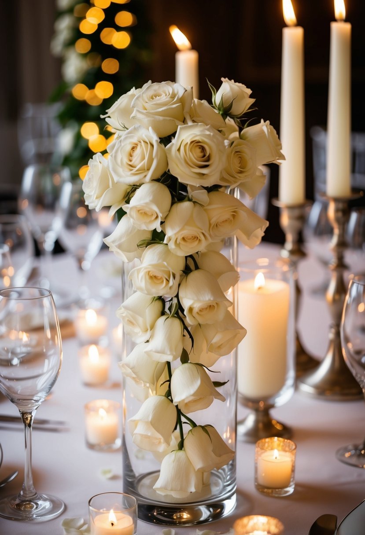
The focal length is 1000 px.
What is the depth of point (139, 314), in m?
0.962
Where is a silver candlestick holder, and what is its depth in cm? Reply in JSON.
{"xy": [336, 292], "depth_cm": 134.4}
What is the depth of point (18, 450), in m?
1.153
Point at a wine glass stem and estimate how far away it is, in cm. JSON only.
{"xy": [27, 465], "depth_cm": 102.0}
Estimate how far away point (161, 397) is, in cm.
97.4
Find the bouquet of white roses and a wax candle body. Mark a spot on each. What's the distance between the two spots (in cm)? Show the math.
Bouquet of white roses: pixel (180, 255), depth ≈ 93.5 cm
Wax candle body: pixel (293, 118), depth ≈ 134.4 cm
Gap across the image ≈ 24.3 cm
Depth gap = 134.4 - 93.5 = 40.9 cm
Distance = √(gap across the image² + depth gap²) = √(24.3² + 40.9²) = 47.6 cm
